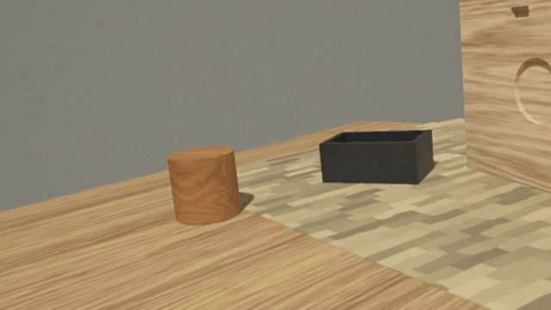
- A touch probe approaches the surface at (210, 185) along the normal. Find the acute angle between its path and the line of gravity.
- 90 degrees
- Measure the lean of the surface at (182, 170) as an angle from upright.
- 0 degrees
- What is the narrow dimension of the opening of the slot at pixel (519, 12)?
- 0.8 centimetres
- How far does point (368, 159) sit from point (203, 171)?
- 15.1 centimetres
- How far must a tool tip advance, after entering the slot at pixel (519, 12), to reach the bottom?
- 0.6 centimetres
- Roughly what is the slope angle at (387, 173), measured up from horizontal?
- 90 degrees
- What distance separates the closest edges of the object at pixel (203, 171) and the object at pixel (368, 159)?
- 8.9 centimetres
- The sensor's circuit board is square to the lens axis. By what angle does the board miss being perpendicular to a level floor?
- 11 degrees
